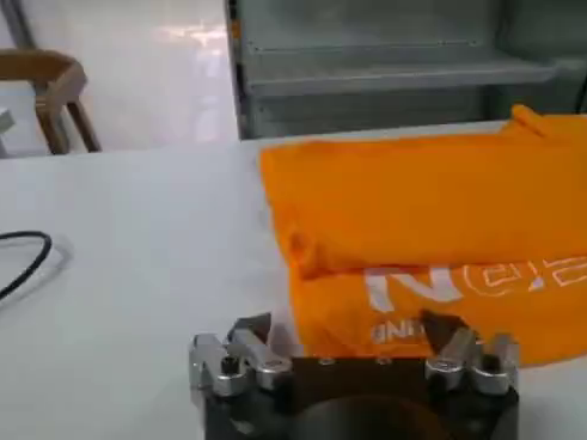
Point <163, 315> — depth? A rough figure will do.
about 10 in
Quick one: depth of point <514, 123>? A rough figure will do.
about 20 in
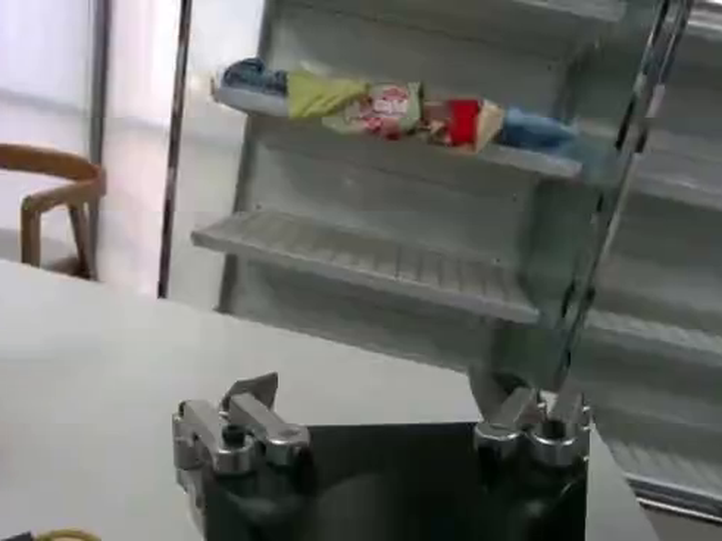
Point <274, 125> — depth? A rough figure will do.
about 60 in
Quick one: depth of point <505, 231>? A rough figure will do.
about 59 in
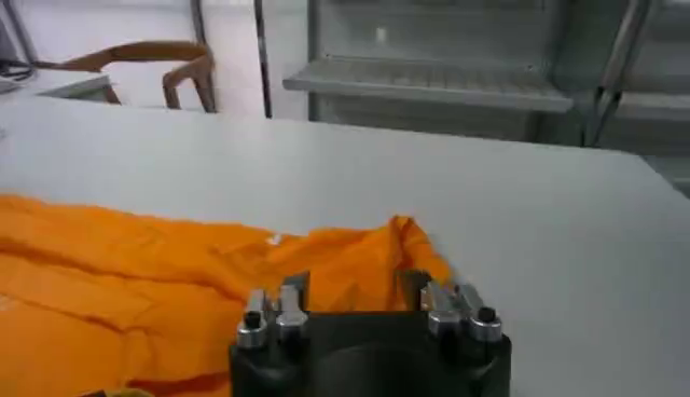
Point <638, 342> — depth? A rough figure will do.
about 10 in
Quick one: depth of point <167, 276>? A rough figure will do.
about 12 in
